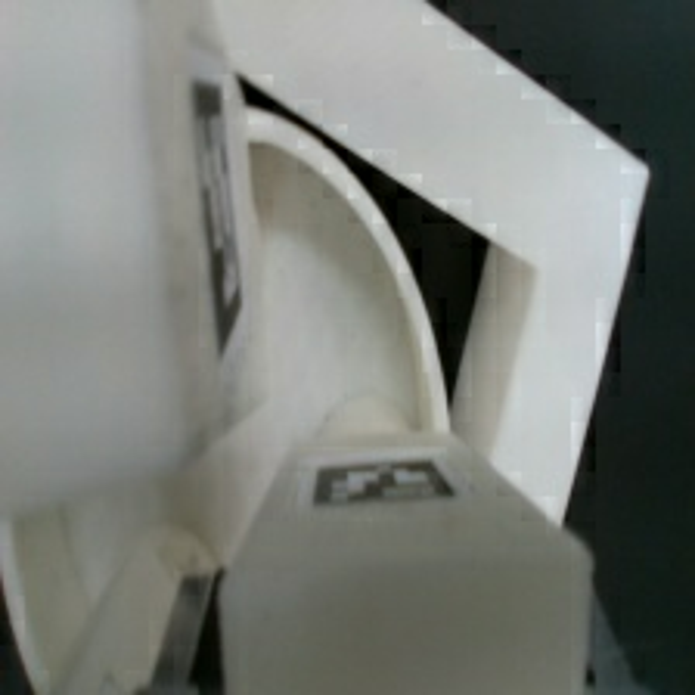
What is the distance between the camera and the spot at pixel 640,603 in centimetres?
Answer:
Maybe 15.5 centimeters.
If you stretched a string from the spot at pixel 640,603 straight to the spot at pixel 535,314, how long would it be in centimetres?
Answer:
Somewhere around 8.5 centimeters.
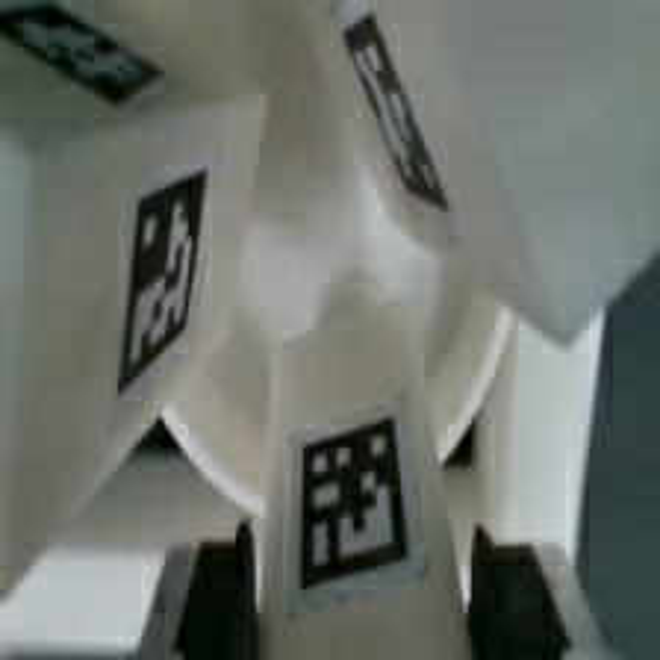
What is the distance between the camera and the spot at pixel 343,190 in centimetres?
Answer:
Maybe 13.0 centimeters.
If you stretched a string from the spot at pixel 552,413 straight to the spot at pixel 343,190, how long would it be in centimetres?
Answer:
Somewhere around 6.4 centimeters.
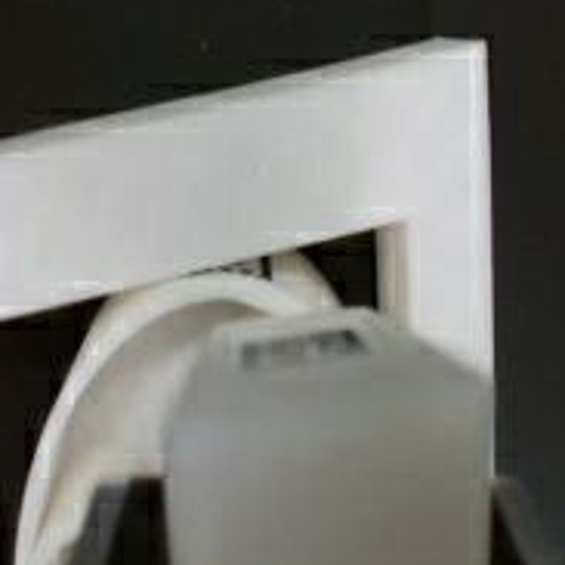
What is the distance between the camera and the spot at pixel 480,54 in centimetres?
Answer:
Maybe 11.1 centimeters.
If you stretched a string from the spot at pixel 341,230 straight to the spot at pixel 91,477, how long would it be in centimetres?
Answer:
Somewhere around 6.8 centimeters.
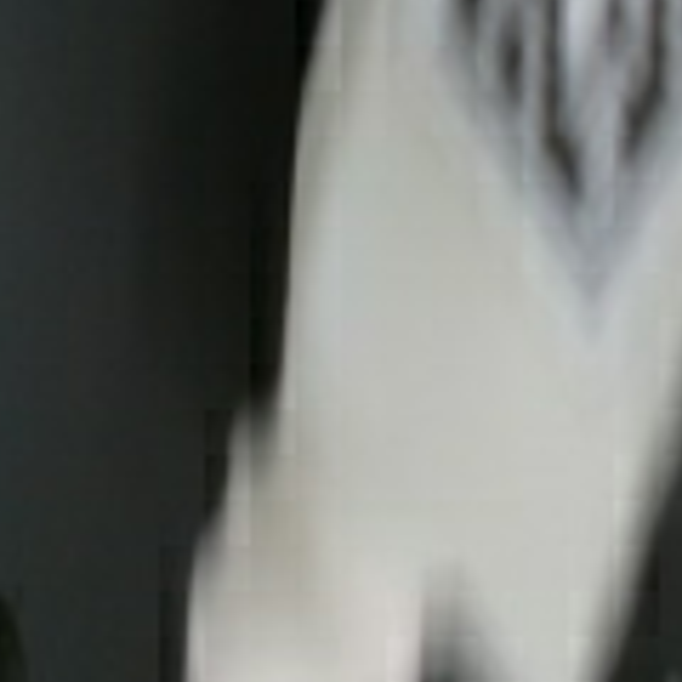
What is the distance between the camera and the spot at pixel 110,161 in centimetres?
Answer:
Maybe 11.8 centimeters.
If you stretched a string from the spot at pixel 88,99 straight to the spot at pixel 105,93, how long would it be in centimetres?
Answer:
Somewhere around 0.2 centimeters.
